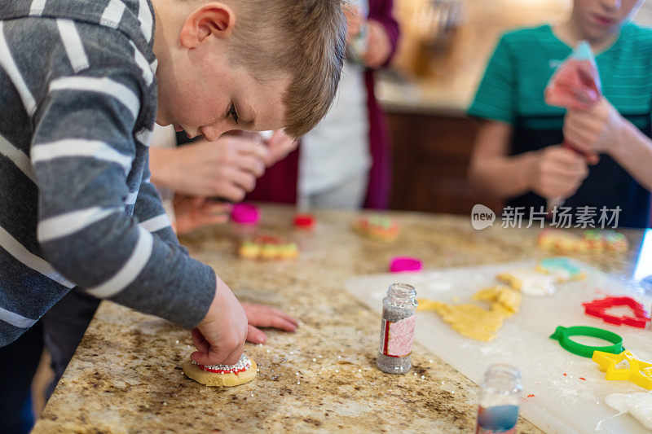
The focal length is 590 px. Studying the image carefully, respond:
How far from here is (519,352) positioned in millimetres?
845

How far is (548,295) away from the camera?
3.49 feet

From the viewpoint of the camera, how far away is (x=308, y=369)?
2.52 ft

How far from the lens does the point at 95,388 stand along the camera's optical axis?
2.21 feet

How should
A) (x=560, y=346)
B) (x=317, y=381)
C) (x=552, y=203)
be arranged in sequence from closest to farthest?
1. (x=317, y=381)
2. (x=560, y=346)
3. (x=552, y=203)

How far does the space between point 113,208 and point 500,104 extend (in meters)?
1.19

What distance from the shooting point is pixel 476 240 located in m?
1.43

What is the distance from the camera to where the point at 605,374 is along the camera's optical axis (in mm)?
787

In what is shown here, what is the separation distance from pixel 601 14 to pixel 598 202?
1.20ft

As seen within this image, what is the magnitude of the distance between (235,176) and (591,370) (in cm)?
71

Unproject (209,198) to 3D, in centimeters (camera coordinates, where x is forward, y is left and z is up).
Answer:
(141, 28, 4)

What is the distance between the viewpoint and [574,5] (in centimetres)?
112

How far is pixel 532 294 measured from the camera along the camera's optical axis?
1.06 meters

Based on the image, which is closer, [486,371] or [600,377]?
[486,371]

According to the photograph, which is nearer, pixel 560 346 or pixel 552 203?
pixel 560 346

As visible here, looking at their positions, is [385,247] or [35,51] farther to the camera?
[385,247]

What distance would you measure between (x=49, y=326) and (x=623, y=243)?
124 centimetres

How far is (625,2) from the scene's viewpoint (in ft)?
3.18

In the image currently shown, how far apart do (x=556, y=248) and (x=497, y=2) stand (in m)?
2.36

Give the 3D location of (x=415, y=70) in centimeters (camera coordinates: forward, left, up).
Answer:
(338, -51, 83)

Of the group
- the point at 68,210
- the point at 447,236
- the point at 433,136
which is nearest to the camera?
the point at 68,210

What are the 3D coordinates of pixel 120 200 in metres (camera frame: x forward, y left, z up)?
(0.57, 0.20, 0.02)

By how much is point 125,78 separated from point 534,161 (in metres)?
0.98
